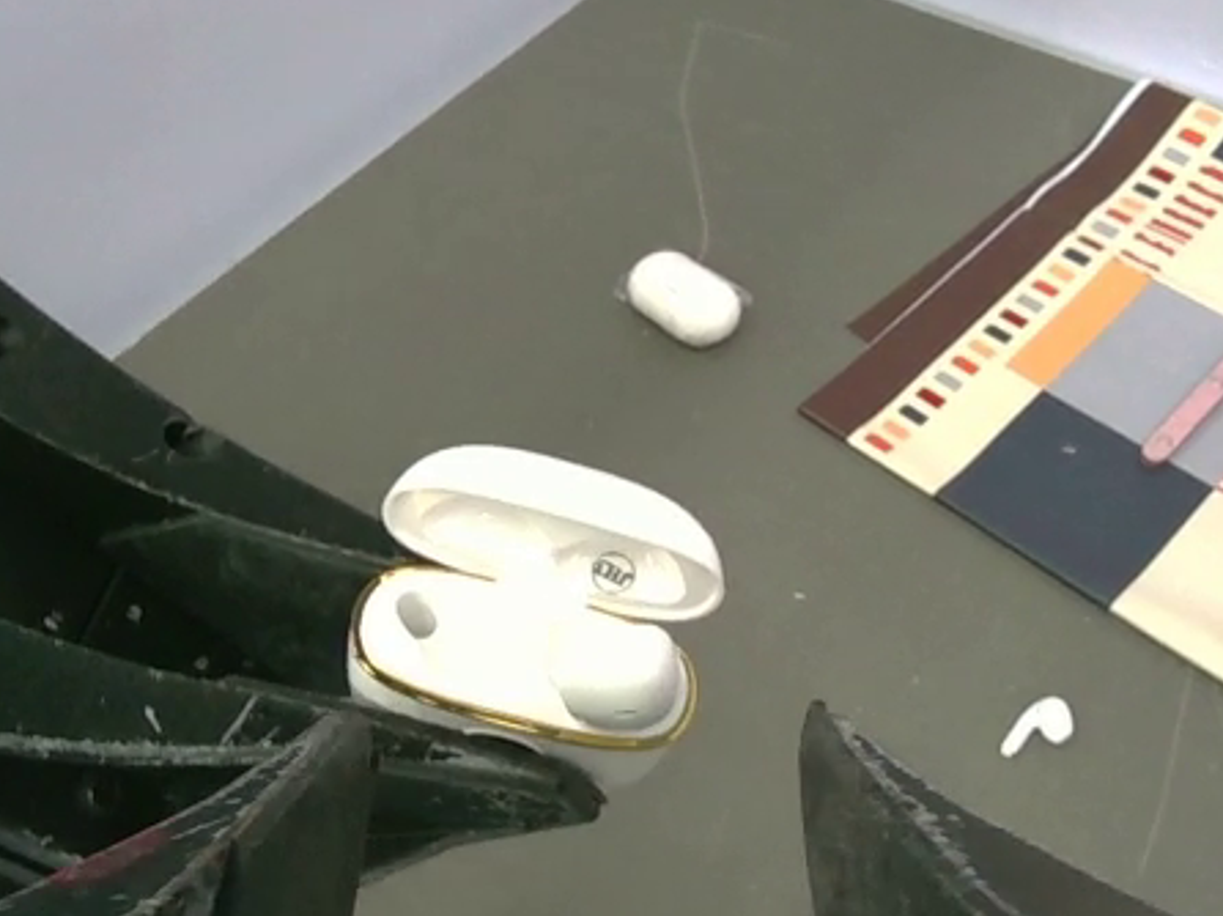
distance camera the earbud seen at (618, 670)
15.8 centimeters

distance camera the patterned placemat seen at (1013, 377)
53.6 centimeters

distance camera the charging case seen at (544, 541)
16.3 centimeters

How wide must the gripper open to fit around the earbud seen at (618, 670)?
2.0 centimeters

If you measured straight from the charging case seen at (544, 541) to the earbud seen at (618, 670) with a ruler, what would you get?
2.3 centimeters

